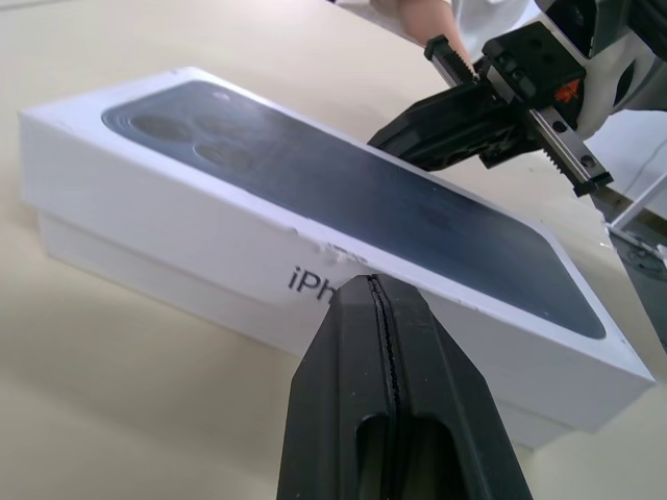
[request] Find the depth of the white box at x=137, y=261. (Unit: millimeters) Roughly is fine. Just the number.
[reply] 118
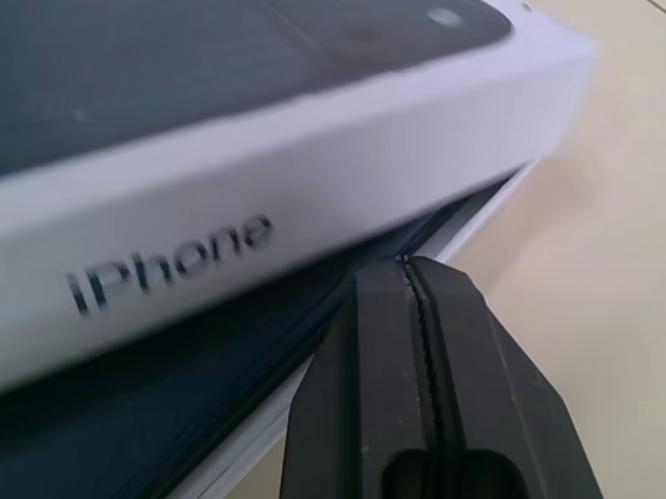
[request] Find the depth of the white box at x=230, y=467. (Unit: millimeters) Roughly is fine. Just the number.
[reply] 91
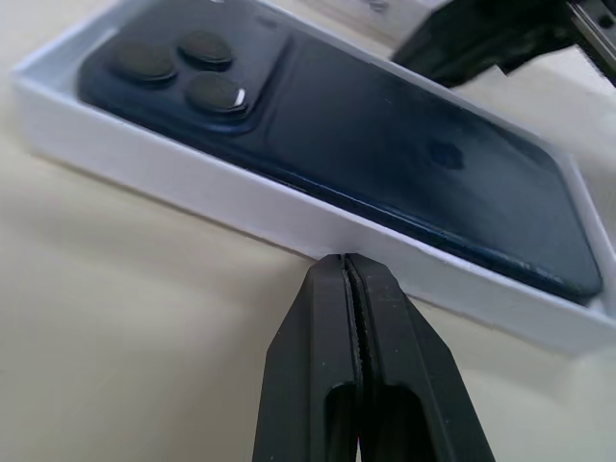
[request] Find the depth of the white box at x=193, y=197. (Unit: millimeters) Roughly is fine. Just the number.
[reply] 98
